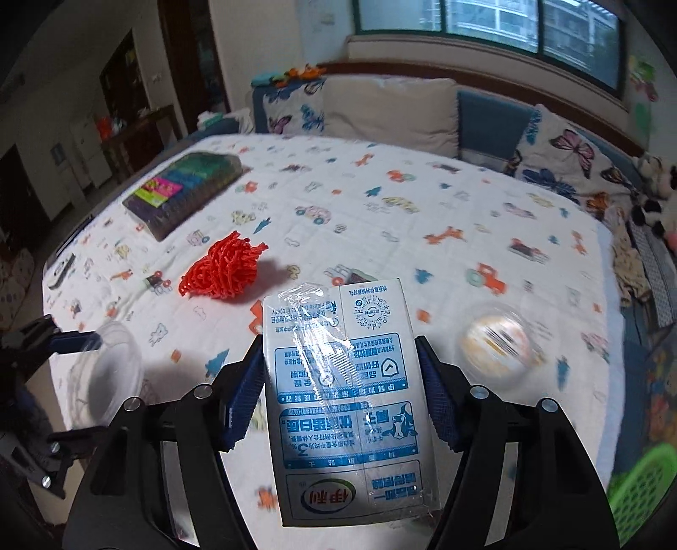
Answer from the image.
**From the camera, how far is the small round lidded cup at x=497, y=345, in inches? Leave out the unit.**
6.5

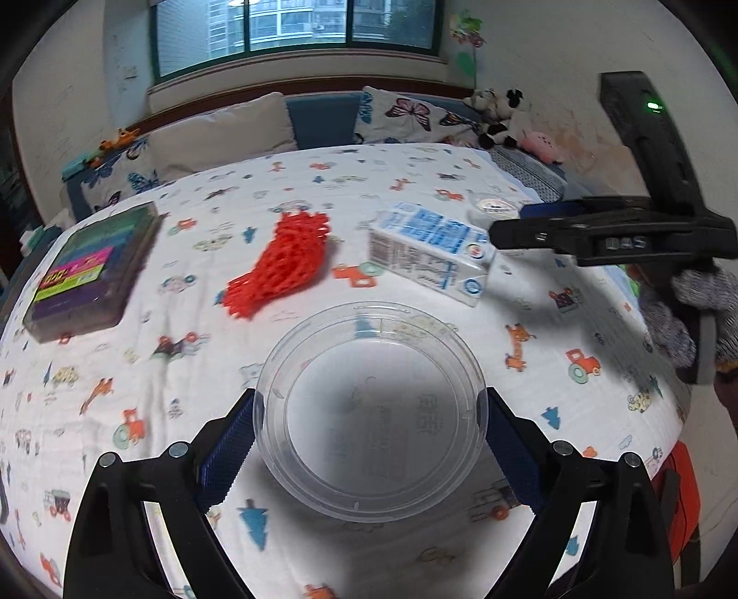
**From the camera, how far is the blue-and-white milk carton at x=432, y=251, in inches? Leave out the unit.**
8.6

